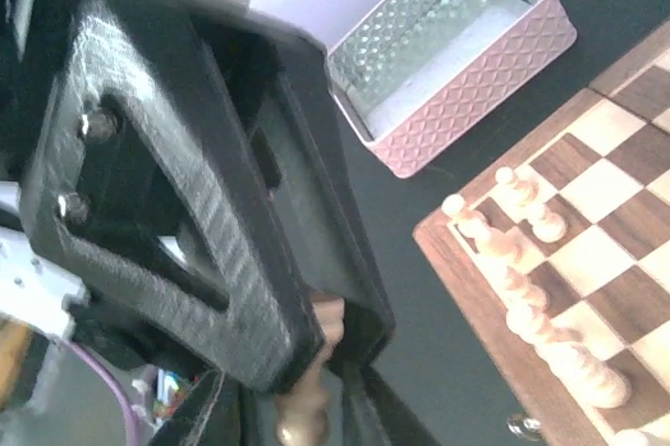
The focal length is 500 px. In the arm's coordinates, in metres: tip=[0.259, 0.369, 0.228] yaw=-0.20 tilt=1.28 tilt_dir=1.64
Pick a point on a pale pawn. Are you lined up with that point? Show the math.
Pale pawn: pixel (453, 207)
Spot straight below the gripper: (290, 392)
Offset right in the image ≈ -0.010 m, ignoring height (the point only appears right of the landing spot because of the viewpoint)
Offset up in the image ≈ 0.166 m
Image right, in the arm's axes = (cos(yaw), sin(yaw)) = (cos(-0.20), sin(-0.20)) = (0.980, -0.199)
Image up, in the arm's axes = (-sin(yaw), cos(yaw)) = (0.199, 0.980)
Move = offset right × image right + offset up × image up = -0.010 × (0.980, -0.199) + 0.166 × (0.199, 0.980) = (0.023, 0.165) m
Goal = tip + move = (0.259, 0.369) + (0.023, 0.165) = (0.282, 0.534) m
Length of the move = √(0.023² + 0.165²) = 0.167 m
Lined up (within 0.02 m)? 0.167 ≥ 0.02, so no
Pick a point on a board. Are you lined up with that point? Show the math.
Board: pixel (606, 160)
Spot straight below the gripper: (290, 392)
Offset right in the image ≈ 0.071 m
Offset up in the image ≈ 0.173 m
Image right, in the arm's axes = (cos(yaw), sin(yaw)) = (cos(-0.20), sin(-0.20)) = (0.980, -0.199)
Image up, in the arm's axes = (-sin(yaw), cos(yaw)) = (0.199, 0.980)
Move = offset right × image right + offset up × image up = 0.071 × (0.980, -0.199) + 0.173 × (0.199, 0.980) = (0.104, 0.155) m
Goal = tip + move = (0.259, 0.369) + (0.104, 0.155) = (0.363, 0.524) m
Length of the move = √(0.104² + 0.155²) = 0.187 m
Lined up (within 0.02 m)? 0.187 ≥ 0.02, so no
